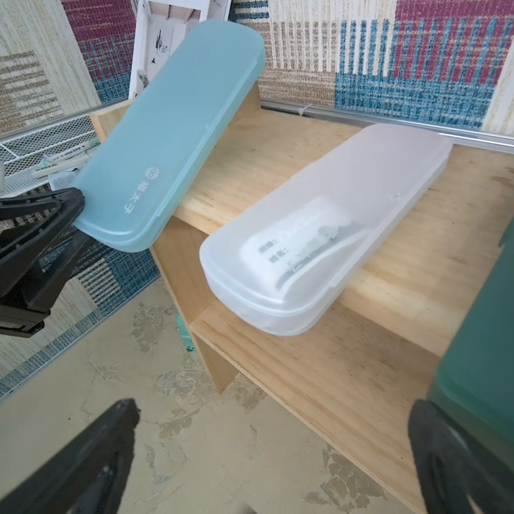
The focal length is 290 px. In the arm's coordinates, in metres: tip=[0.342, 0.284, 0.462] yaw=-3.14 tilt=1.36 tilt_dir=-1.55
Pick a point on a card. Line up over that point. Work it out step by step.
Card: at (293, 249)
Going straight down, the gripper lands at: (274, 420)
Error right in the picture: about 0.010 m
Error up in the picture: about 0.074 m
Picture right, in the arm's axes = (cos(yaw), sin(yaw)) = (cos(-3.14), sin(-3.14)) = (-1.000, -0.002)
Picture up, in the arm's axes = (-sin(yaw), cos(yaw)) = (0.002, -1.000)
Move = error right * picture right + error up * picture up = 0.010 * (-1.000, -0.002) + 0.074 * (0.002, -1.000) = (-0.010, -0.074) m
New position = tip + move = (0.342, 0.284) + (-0.010, -0.074) = (0.332, 0.210) m
Distance to move = sqrt((-0.010)^2 + (-0.074)^2) = 0.075 m
Lined up already (within 0.02 m)? 0.075 >= 0.02, so no
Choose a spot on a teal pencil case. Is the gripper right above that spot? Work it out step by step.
Teal pencil case: at (169, 138)
Going straight down, the gripper lands at: (274, 420)
Error right in the picture: about -0.082 m
Error up in the picture: about 0.186 m
Picture right, in the arm's axes = (cos(yaw), sin(yaw)) = (cos(-3.14), sin(-3.14)) = (-1.000, -0.002)
Picture up, in the arm's axes = (-sin(yaw), cos(yaw)) = (0.002, -1.000)
Move = error right * picture right + error up * picture up = -0.082 * (-1.000, -0.002) + 0.186 * (0.002, -1.000) = (0.082, -0.186) m
New position = tip + move = (0.342, 0.284) + (0.082, -0.186) = (0.424, 0.098) m
Distance to move = sqrt(0.082^2 + (-0.186)^2) = 0.203 m
Lined up (within 0.02 m)? 0.203 >= 0.02, so no
